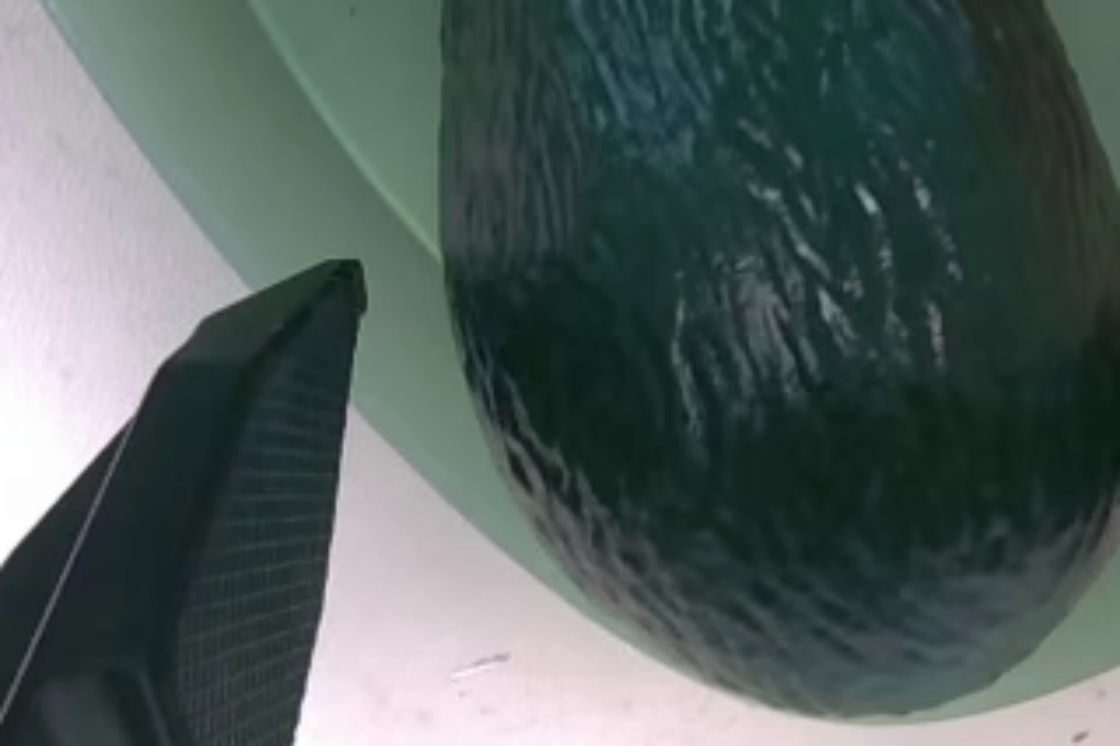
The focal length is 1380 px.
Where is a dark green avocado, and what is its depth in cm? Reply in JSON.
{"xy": [796, 267], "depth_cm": 10.0}
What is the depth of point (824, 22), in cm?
10.3
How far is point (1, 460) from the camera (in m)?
0.161
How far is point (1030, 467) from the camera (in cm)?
10.4
